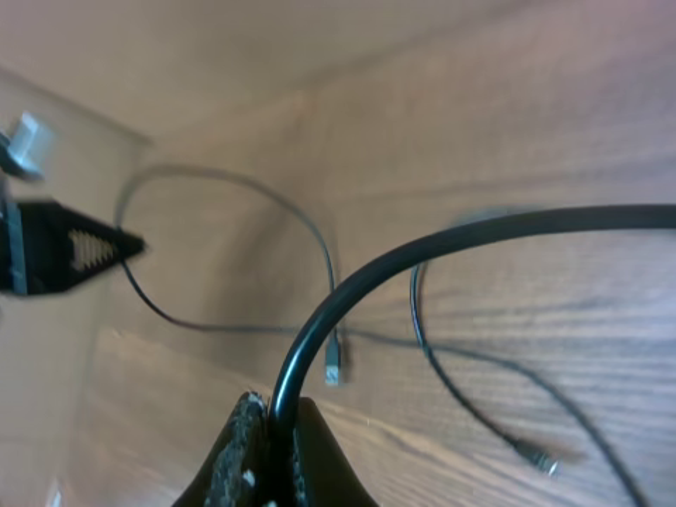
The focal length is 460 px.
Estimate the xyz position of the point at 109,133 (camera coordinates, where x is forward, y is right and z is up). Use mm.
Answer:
(867, -458, 241)

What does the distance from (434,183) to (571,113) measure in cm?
11.6

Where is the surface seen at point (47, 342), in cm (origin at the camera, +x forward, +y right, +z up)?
(80.8, -55.0, -17.0)

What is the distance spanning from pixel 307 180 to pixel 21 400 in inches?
27.11

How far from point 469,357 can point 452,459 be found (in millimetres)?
77

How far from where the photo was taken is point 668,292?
0.968 feet

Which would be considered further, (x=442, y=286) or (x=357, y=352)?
(x=357, y=352)

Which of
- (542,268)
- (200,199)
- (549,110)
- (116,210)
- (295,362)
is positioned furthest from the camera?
(116,210)

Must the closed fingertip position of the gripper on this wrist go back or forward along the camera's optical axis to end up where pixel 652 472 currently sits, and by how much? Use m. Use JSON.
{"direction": "forward", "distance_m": 0.185}

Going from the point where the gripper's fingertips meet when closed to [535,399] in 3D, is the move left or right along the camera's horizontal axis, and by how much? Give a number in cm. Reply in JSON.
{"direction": "right", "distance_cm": 14.4}

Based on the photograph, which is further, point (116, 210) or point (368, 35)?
point (116, 210)

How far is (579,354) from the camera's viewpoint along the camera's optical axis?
1.041 feet

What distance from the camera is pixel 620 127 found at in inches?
13.18

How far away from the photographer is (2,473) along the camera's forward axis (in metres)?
0.755

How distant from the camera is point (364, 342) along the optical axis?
43.2cm

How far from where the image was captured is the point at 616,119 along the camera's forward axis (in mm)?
338

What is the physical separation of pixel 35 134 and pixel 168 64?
34.0 cm

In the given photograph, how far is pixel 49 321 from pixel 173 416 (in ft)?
1.282

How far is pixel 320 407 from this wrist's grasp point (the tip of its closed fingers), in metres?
0.372

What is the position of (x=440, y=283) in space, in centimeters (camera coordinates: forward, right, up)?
(39.5, 8.4, -2.5)

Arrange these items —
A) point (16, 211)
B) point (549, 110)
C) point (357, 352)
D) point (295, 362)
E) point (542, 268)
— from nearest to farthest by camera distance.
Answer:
point (295, 362)
point (16, 211)
point (542, 268)
point (549, 110)
point (357, 352)

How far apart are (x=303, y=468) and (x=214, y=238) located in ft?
2.008

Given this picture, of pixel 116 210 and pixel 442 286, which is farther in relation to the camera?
pixel 116 210

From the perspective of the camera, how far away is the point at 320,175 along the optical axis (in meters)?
0.530

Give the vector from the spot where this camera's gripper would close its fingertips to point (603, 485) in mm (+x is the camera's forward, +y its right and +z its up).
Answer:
(197, 169, -105)

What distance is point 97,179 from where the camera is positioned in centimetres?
86.6

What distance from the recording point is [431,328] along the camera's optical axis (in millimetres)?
390
